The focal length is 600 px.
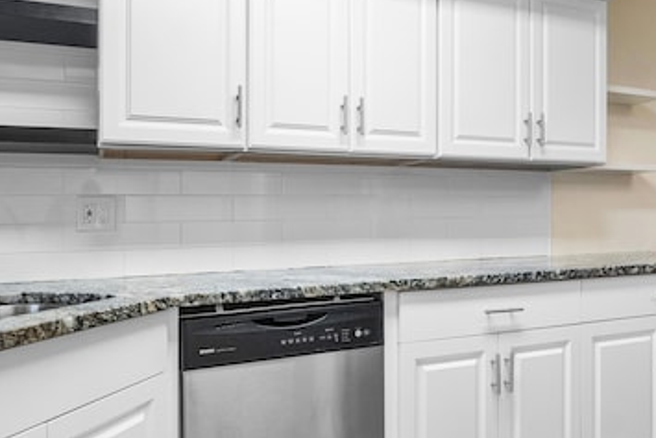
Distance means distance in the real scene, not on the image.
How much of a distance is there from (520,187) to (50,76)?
204 cm

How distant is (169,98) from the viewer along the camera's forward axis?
190 cm

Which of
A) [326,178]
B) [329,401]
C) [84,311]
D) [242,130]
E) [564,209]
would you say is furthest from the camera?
[564,209]

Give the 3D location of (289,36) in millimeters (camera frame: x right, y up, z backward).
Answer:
(-132, 614, -2058)

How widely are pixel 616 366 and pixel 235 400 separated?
144 centimetres

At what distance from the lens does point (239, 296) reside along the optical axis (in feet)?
5.20

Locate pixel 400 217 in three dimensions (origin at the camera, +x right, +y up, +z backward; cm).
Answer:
(31, 1, -259)

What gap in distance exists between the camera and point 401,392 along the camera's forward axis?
180 cm

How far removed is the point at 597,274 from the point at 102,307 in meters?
1.67

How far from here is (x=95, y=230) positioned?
209 centimetres

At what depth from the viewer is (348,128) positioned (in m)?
2.14

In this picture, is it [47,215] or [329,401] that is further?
[47,215]

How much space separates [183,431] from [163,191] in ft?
3.16

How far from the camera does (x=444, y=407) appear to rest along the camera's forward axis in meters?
1.87

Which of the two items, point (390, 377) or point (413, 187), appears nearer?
point (390, 377)

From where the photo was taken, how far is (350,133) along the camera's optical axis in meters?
2.14

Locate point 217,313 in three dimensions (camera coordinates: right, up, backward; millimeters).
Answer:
(-294, -251, -1577)

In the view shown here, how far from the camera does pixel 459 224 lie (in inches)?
106

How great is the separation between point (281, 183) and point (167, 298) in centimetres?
98

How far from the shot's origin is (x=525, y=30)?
8.12 feet

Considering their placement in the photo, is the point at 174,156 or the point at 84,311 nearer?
the point at 84,311

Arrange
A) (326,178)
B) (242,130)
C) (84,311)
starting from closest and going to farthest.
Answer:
(84,311)
(242,130)
(326,178)

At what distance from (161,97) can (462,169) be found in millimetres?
1382
